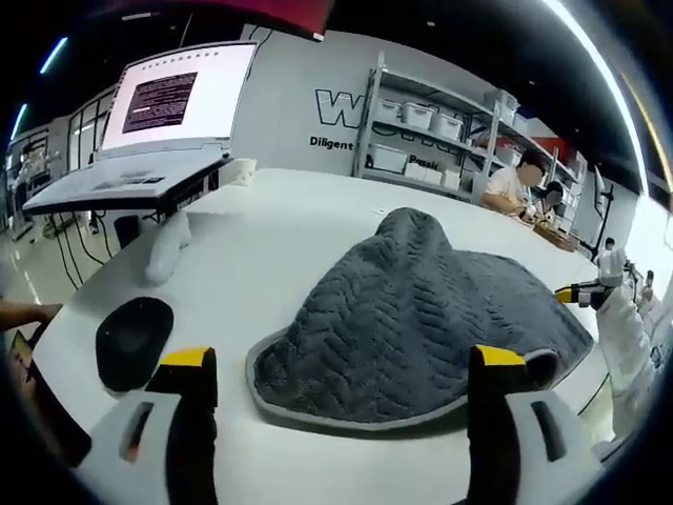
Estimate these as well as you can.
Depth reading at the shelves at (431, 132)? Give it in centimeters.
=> 196
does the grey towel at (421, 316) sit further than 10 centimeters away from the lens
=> Yep.
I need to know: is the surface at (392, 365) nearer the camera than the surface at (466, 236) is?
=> Yep.
